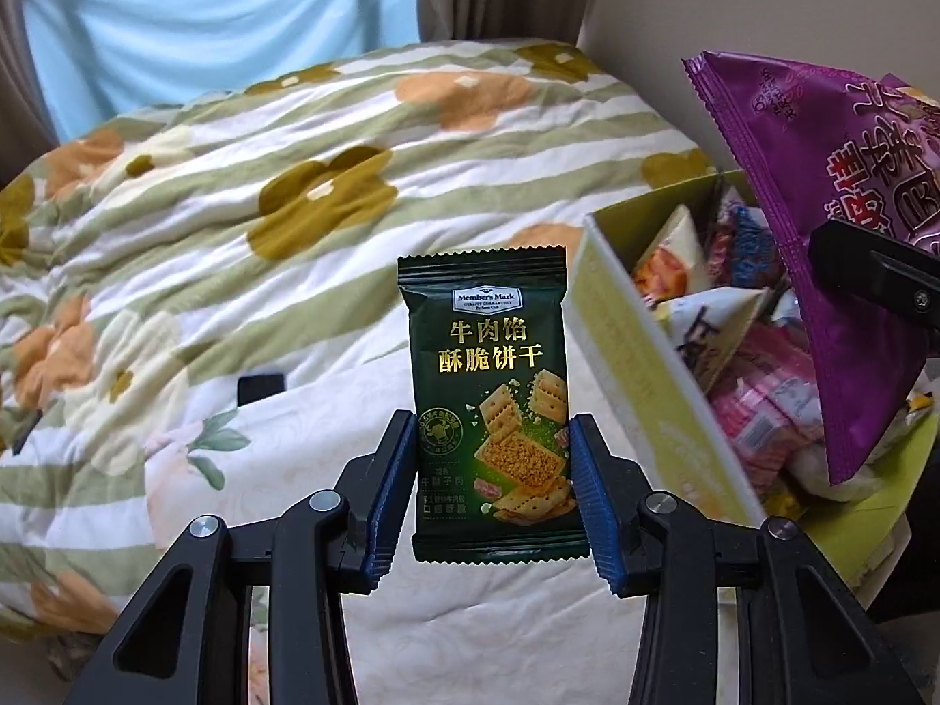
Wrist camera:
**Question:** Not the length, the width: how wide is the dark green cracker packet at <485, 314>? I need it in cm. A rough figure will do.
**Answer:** About 4 cm.

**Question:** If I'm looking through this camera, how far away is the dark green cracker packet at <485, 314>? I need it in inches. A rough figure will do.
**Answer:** Depth: 5 in.

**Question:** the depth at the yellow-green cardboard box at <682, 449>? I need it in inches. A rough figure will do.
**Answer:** I'd say 9 in.

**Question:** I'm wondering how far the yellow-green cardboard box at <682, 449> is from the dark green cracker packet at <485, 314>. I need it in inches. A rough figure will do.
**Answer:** Roughly 8 in in a straight line.

